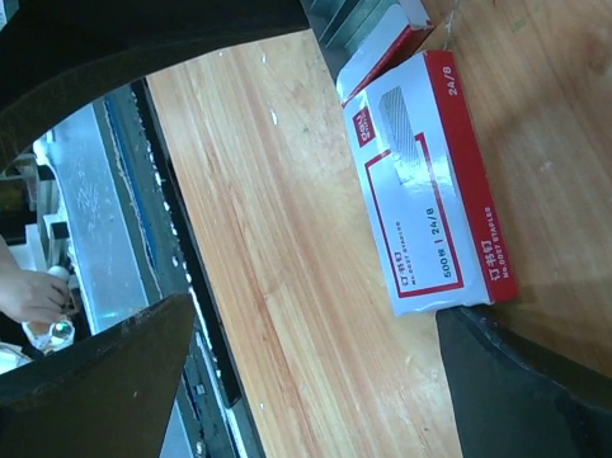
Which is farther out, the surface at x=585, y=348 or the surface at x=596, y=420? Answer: the surface at x=585, y=348
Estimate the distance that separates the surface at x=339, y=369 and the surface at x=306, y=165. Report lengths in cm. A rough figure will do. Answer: 9 centimeters
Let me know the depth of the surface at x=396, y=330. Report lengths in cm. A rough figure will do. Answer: 17 centimeters
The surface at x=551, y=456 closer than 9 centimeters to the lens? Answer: yes
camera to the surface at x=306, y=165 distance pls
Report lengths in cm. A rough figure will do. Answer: 20 centimeters
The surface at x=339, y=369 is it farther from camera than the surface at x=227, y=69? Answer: no
